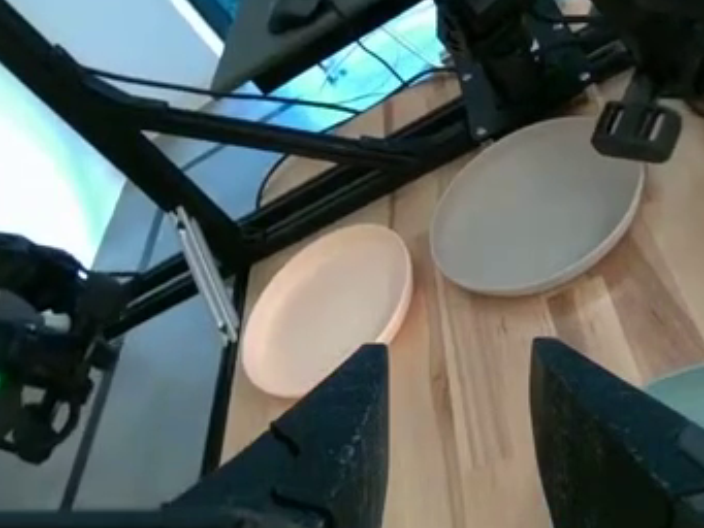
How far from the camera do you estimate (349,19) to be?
94.8 centimetres

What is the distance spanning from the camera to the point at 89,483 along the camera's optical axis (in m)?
2.247

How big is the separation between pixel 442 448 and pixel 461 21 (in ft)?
1.150

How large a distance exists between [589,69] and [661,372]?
1.057 ft

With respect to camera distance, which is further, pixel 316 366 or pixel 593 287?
pixel 316 366

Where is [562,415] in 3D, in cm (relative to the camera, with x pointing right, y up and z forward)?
(2.8, -2.0, 8.6)

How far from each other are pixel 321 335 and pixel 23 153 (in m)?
3.068

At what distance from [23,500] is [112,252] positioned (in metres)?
1.274

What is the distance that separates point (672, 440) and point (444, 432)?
0.420 metres

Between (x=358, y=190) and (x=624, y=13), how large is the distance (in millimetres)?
371

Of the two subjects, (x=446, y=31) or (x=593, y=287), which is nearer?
(x=593, y=287)

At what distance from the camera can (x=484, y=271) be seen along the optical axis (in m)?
0.550

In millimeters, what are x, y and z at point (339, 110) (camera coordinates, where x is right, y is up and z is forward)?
(-15, 204, 891)

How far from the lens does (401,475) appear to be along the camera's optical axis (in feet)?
1.560

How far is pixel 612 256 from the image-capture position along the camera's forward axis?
0.484 m

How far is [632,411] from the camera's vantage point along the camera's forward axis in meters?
0.077

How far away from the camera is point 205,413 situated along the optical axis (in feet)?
2.149

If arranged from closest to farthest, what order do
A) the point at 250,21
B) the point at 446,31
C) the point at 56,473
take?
1. the point at 446,31
2. the point at 250,21
3. the point at 56,473

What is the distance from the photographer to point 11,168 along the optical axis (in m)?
3.169

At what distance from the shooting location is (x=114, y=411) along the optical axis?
2437 millimetres

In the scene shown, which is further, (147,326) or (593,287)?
(147,326)

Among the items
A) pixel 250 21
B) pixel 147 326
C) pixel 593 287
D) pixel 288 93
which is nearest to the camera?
pixel 593 287

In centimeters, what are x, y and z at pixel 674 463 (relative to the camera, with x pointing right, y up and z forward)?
(3.2, -2.0, 6.5)
